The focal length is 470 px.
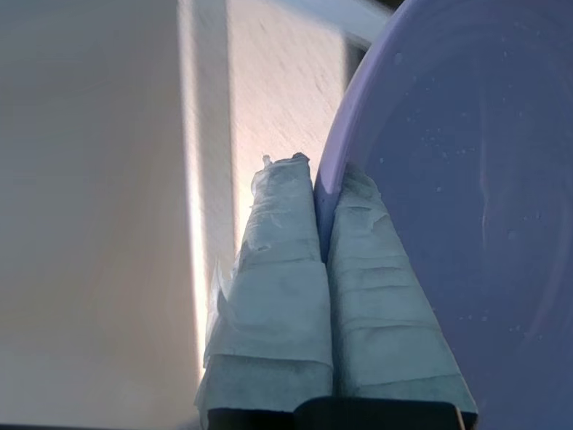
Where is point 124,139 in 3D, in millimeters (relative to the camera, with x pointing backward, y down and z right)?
(-418, -69, -147)

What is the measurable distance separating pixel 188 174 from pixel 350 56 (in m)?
0.201

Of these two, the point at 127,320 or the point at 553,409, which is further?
the point at 127,320

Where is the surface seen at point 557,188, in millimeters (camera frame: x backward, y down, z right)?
(-199, -12, 114)

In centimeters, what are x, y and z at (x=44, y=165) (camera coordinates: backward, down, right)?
(-37.8, -4.1, -20.0)

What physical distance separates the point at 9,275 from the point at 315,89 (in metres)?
0.291

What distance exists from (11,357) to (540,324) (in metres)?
0.392

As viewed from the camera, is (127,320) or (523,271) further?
(127,320)

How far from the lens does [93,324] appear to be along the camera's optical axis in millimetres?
428

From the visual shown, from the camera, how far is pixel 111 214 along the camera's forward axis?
1.383 ft

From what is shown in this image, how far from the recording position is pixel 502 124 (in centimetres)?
17.7

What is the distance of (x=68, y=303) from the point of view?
410 mm

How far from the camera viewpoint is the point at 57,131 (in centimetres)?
38.0

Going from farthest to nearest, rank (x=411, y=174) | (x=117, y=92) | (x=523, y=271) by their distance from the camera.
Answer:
(x=117, y=92) > (x=523, y=271) > (x=411, y=174)

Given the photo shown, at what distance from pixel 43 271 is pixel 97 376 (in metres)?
0.117

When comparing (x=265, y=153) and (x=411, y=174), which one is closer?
(x=411, y=174)

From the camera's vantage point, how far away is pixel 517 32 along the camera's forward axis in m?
0.166

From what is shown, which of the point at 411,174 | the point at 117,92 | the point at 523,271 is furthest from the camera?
the point at 117,92

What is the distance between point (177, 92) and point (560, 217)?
0.348 m

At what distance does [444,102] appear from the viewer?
16.1 centimetres

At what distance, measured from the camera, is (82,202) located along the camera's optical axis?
0.402 meters

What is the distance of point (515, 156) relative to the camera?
18.5 centimetres

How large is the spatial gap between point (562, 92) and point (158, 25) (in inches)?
13.76
